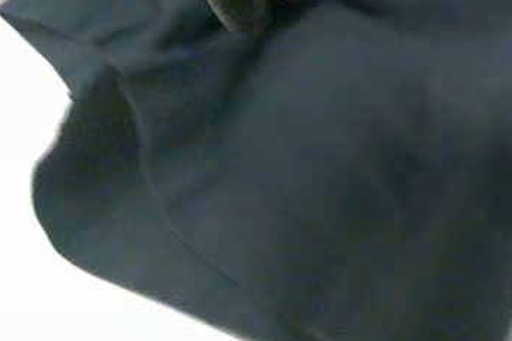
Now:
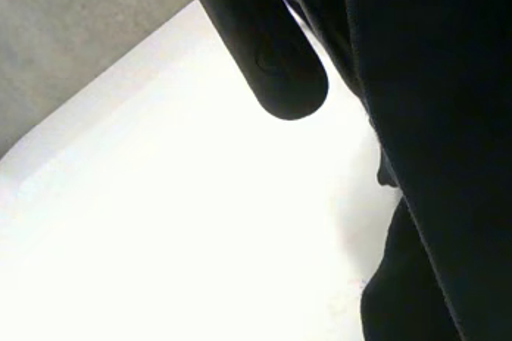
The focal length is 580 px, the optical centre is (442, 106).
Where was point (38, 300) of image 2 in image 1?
out of view
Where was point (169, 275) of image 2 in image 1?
out of view
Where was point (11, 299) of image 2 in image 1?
out of view
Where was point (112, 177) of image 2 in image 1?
out of view
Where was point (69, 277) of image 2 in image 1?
out of view
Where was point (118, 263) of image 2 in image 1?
out of view
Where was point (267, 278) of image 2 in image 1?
out of view
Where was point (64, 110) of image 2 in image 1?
out of view
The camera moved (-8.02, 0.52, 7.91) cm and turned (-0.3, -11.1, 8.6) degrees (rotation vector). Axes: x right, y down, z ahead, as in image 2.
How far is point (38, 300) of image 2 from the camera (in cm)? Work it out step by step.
In image 1: out of view, so can't triangulate
Depth ≈ 35.3 cm
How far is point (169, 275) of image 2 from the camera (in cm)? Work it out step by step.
In image 1: out of view, so can't triangulate
Depth ≈ 29.6 cm
